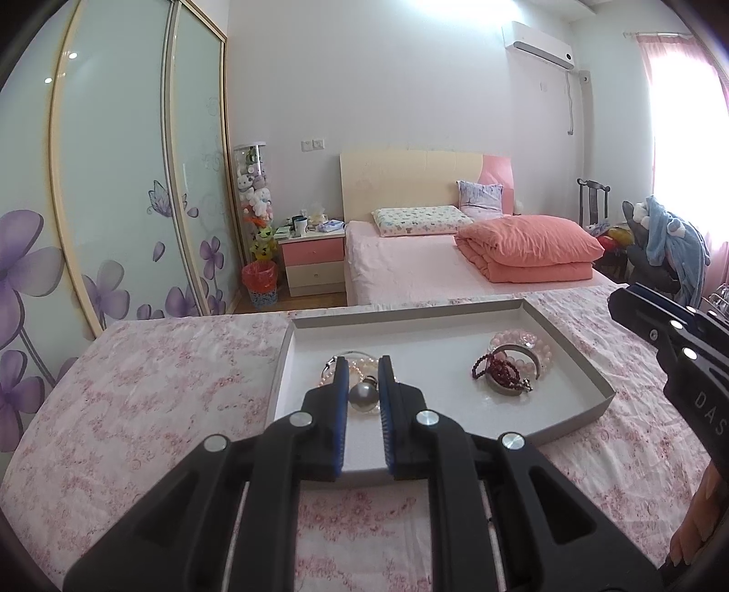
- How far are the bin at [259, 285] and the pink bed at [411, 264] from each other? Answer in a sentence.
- distance from the bin at [259, 285] to the pink bed at [411, 264] is roughly 1088 mm
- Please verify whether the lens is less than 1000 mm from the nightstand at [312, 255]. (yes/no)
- No.
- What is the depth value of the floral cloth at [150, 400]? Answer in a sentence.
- Measured from the camera, the floral cloth at [150, 400] is 249 mm away.
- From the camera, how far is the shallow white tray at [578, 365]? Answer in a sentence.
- Seen from the camera, the shallow white tray at [578, 365] lies at a depth of 242 mm.
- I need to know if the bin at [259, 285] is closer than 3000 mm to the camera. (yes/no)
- Yes.
